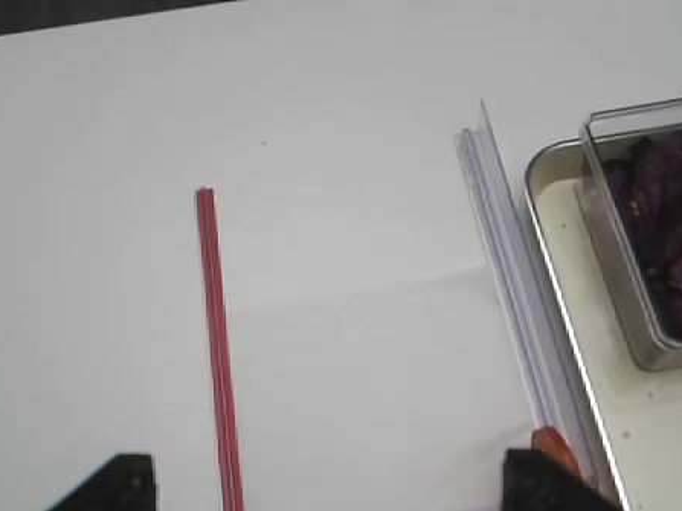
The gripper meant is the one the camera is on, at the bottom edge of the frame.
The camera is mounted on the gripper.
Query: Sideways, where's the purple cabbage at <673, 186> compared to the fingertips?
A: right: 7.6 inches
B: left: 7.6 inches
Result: A
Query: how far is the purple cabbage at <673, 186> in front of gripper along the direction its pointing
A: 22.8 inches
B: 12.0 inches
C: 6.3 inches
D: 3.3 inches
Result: B
